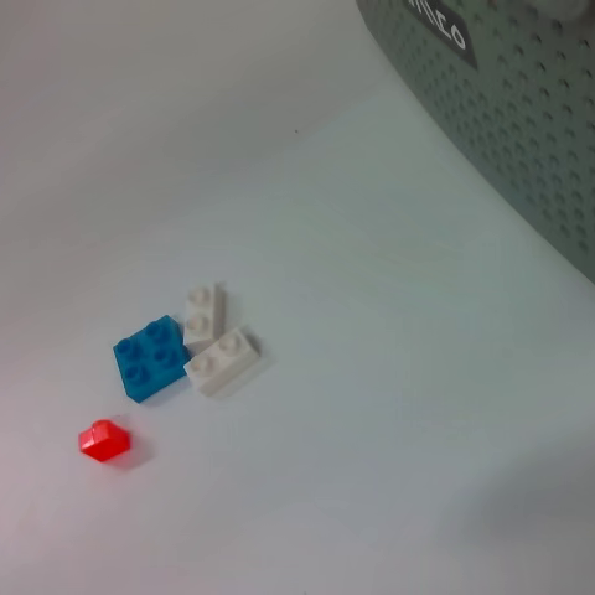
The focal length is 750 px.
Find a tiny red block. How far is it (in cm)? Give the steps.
Location: (103, 439)
Endpoints: (94, 422), (111, 456)
Span in pixels = sqrt((111 - 94)^2 + (456 - 422)^2) = 38 px
Real span: about 1.8 cm
Depth = focal length * real span / span in pixels = 750 * 1.8 / 38 = 35.5 cm
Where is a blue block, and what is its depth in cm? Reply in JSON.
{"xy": [150, 357], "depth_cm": 35.5}
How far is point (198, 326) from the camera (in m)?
0.356
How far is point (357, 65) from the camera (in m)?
0.420
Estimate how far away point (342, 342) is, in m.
0.337
